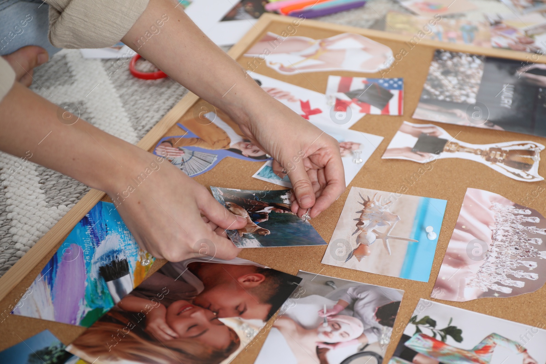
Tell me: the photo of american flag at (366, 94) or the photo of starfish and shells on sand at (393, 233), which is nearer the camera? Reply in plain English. Should be the photo of starfish and shells on sand.
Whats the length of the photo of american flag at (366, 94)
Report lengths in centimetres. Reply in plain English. My estimate is 8.6cm.
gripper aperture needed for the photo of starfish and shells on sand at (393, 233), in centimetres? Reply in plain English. Maybe 9.5cm.
